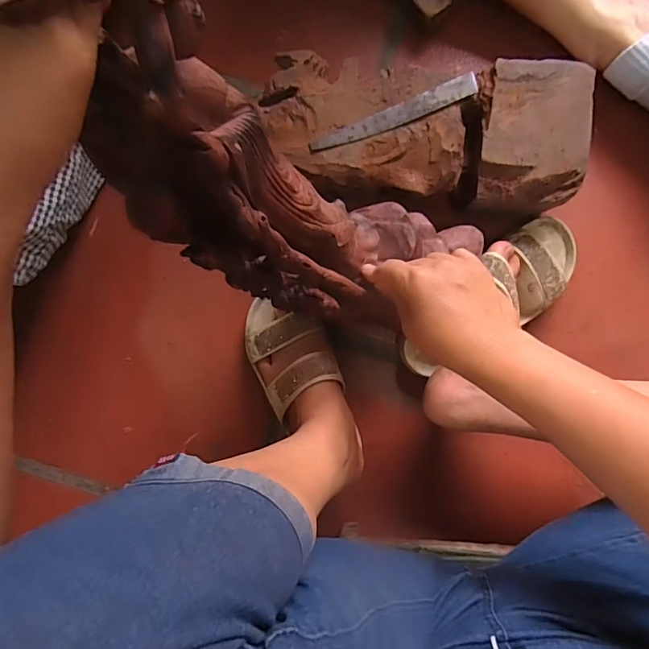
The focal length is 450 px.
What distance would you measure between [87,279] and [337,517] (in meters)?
0.41

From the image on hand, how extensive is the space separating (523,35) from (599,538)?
1.709 feet

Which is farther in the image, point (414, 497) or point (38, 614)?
point (414, 497)

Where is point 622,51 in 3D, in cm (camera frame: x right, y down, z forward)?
(31.1, -28.6, 47.1)

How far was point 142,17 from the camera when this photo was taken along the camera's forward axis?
17.0cm

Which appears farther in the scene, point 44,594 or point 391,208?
point 391,208

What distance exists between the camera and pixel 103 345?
0.55 m

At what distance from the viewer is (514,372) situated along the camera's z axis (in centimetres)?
30.8

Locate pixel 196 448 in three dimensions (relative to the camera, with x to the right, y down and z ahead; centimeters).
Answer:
(-15.4, 14.8, 53.9)

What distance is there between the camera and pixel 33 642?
12.6 centimetres

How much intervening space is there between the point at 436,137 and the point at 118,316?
413mm

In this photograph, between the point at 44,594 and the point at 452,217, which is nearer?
the point at 44,594

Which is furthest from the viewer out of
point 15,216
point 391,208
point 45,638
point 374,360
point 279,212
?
point 374,360

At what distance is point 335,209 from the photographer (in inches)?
14.92

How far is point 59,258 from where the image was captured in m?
0.53

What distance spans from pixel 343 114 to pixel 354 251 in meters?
0.15

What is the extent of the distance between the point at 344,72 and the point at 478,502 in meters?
0.48

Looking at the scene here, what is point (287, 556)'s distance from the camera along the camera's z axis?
0.22 metres

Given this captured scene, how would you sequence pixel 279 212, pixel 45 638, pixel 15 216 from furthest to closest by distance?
pixel 279 212
pixel 15 216
pixel 45 638

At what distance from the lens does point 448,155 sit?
450mm

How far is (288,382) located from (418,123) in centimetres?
29.1

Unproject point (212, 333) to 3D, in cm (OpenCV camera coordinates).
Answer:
(-13.6, 1.1, 55.0)

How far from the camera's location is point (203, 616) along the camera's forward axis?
159 mm
